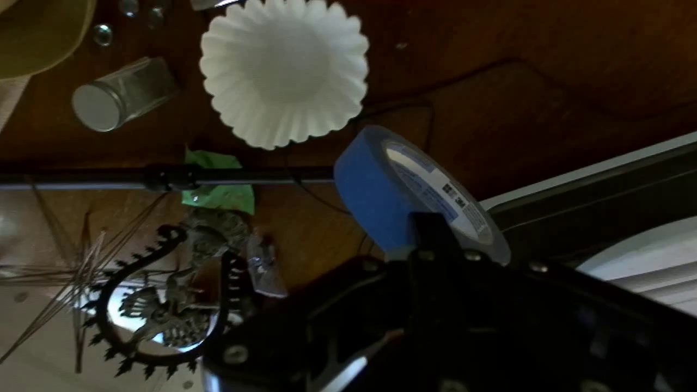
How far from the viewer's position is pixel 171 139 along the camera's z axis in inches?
19.05

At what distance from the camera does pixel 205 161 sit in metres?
0.477

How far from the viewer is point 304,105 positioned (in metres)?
0.429

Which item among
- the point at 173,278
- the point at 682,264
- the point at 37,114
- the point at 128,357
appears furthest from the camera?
the point at 37,114

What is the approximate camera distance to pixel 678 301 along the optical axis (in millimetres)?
280

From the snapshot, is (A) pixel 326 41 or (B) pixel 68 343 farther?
(B) pixel 68 343

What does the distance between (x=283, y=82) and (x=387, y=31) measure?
120mm

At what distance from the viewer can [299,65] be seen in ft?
1.369

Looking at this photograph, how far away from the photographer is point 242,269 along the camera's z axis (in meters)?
0.497

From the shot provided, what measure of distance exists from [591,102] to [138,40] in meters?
0.482

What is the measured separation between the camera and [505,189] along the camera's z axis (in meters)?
0.475

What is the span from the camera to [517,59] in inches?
15.78

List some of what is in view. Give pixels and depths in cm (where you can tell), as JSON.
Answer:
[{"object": "glass jar", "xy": [126, 95]}, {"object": "spiked dark ornament", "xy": [158, 321], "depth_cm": 39.3}, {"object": "table", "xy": [544, 32], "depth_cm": 38.7}, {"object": "white fluted bowl", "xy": [288, 60], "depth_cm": 41.6}, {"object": "tape", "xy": [367, 187], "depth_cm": 18.1}]

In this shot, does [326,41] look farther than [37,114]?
No

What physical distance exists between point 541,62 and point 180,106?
394 mm

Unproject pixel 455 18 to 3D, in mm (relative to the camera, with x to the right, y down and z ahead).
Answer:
(101, -174, 387)

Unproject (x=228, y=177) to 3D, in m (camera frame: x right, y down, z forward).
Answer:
(-0.139, -0.023, 0.455)

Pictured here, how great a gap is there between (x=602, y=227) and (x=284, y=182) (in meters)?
0.331
